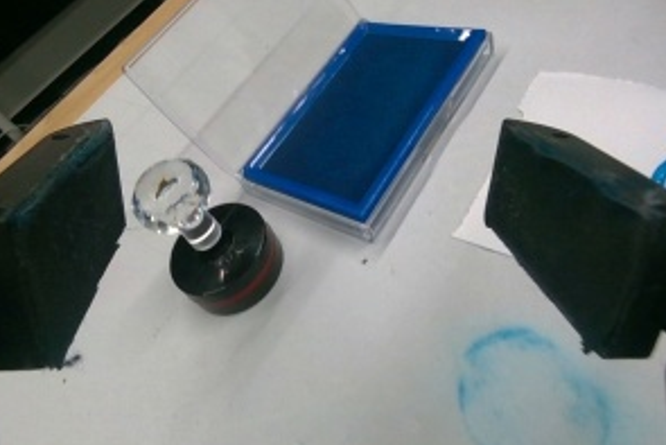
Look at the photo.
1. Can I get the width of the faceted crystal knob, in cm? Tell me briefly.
I'd estimate 3.0 cm.
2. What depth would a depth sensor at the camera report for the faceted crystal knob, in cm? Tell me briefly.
20.2 cm from the camera.
